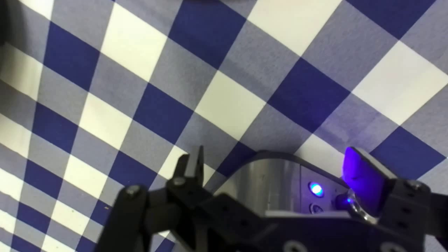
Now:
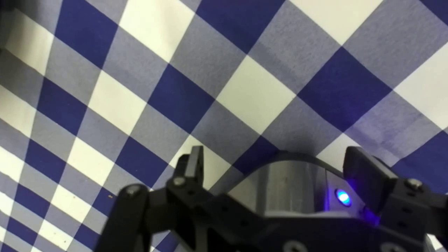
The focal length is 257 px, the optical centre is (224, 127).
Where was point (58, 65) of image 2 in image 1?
[48, 91]
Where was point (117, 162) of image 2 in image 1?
[110, 175]
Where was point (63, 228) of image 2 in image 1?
[65, 241]
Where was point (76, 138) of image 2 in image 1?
[70, 156]
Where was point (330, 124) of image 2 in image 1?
[300, 126]
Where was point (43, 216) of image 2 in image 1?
[45, 231]
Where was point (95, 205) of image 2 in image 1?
[93, 217]
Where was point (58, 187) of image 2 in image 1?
[57, 202]
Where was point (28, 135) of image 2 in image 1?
[26, 156]
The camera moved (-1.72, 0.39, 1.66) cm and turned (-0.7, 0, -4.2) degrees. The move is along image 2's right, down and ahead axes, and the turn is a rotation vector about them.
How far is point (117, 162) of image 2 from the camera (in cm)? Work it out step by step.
Same point in image 1: (110, 175)
Lens distortion: small
Corrected for the turn = (110, 175) rotated by (0.7, 0, 4.2) degrees = (107, 163)
Parallax in x = 107 - 117 = -10 px
Pixels from centre = 107 - 224 = -117 px
Depth = (focal length * move right - pixels from centre * move ahead) / parallax = (257 * (-1.72) - (-117) * 1.66) / (-10) = (-442.04 - (-194.22)) / (-10) = -247.82 / (-10) = 24.8 cm
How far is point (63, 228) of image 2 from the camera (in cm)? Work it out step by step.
Same point in image 1: (65, 241)
Lens distortion: small
Corrected for the turn = (65, 241) rotated by (0.7, 0, 4.2) degrees = (58, 225)
Parallax in x = 58 - 63 = -5 px, too small to triangulate
Estimated depth ~ 33.5 cm
